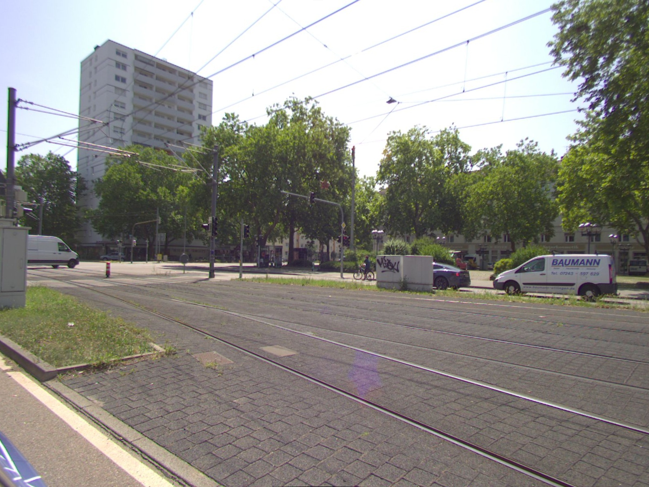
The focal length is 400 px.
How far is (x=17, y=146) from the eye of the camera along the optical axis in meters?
15.7

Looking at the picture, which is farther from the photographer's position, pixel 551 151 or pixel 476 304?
pixel 551 151

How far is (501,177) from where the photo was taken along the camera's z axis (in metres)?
51.2

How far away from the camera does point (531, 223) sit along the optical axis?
5017 cm

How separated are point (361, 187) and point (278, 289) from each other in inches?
2145

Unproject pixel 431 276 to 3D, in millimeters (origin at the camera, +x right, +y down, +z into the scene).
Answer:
(4187, 1255, 15862)

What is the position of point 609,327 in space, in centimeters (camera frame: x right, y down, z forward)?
(598, 171, 856)

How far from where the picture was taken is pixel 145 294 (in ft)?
43.7

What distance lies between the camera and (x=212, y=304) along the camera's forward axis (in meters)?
10.7

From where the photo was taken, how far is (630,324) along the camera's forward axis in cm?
897

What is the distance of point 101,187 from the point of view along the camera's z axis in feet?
252

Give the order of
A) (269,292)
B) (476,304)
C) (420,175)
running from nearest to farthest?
(476,304)
(269,292)
(420,175)

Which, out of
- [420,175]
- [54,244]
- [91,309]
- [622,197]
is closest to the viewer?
[91,309]

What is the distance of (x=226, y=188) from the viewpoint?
44208mm

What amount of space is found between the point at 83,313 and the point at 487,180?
56.7 m

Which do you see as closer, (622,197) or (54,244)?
(622,197)

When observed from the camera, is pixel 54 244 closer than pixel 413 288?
No

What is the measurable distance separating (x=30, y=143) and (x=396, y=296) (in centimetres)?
1525

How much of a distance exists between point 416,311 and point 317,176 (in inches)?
1788

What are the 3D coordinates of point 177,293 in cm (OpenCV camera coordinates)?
(-502, 166, 1381)

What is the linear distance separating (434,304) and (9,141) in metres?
17.0

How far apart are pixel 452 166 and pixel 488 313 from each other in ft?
214

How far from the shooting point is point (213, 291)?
14642mm
